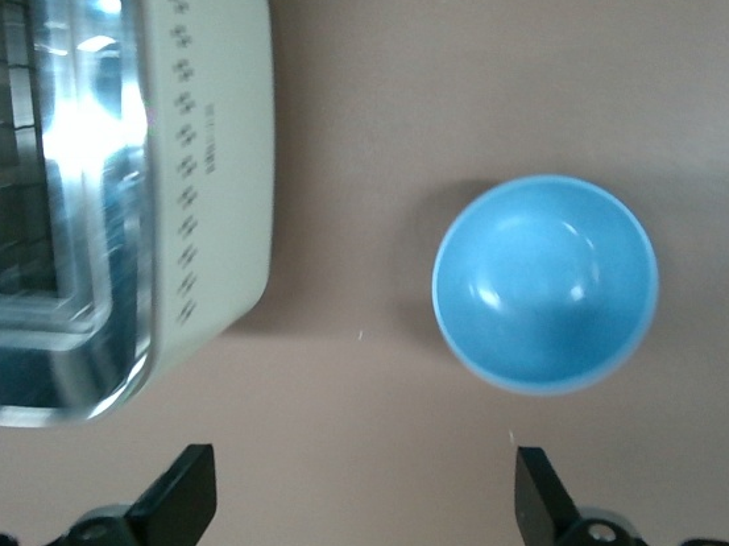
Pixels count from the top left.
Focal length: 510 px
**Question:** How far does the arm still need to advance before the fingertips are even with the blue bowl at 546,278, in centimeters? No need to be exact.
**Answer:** 19 centimeters

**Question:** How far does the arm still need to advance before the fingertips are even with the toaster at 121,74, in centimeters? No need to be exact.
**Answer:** 4 centimeters

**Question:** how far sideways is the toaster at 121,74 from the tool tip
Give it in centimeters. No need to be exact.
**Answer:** 9 centimeters left

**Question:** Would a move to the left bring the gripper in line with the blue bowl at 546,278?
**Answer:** No

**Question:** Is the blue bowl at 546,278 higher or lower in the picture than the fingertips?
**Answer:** Higher

